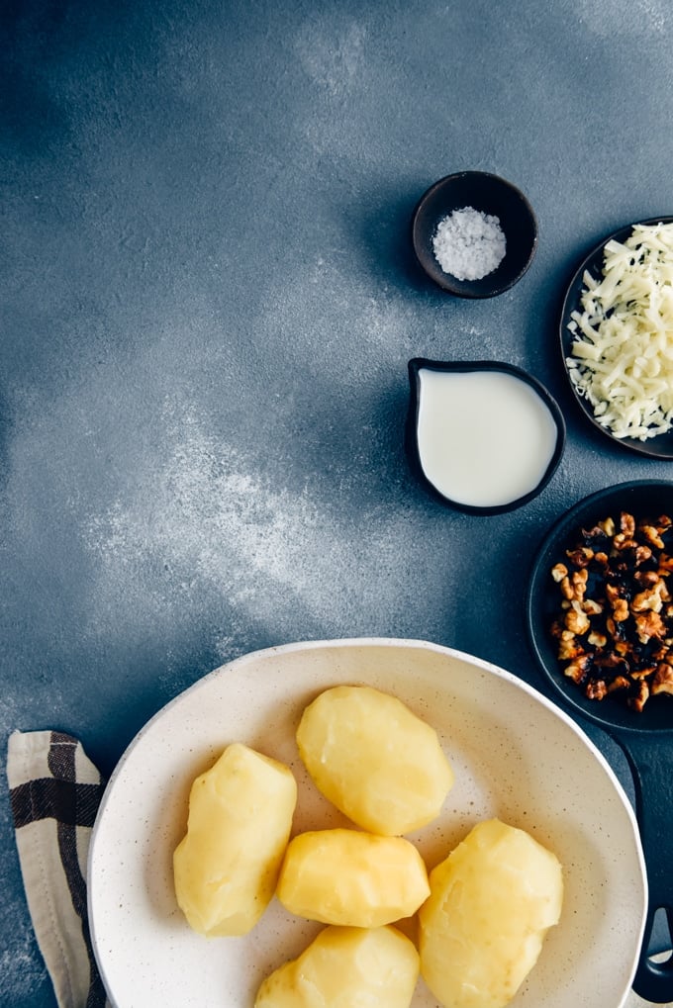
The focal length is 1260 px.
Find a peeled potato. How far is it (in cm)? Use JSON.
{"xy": [235, 842], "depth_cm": 58.9}
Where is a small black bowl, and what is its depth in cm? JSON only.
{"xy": [494, 421], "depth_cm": 65.6}
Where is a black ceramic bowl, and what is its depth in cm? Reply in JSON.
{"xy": [475, 437], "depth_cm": 65.4}
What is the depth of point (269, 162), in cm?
68.9
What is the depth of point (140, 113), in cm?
68.6
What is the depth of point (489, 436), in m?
0.654
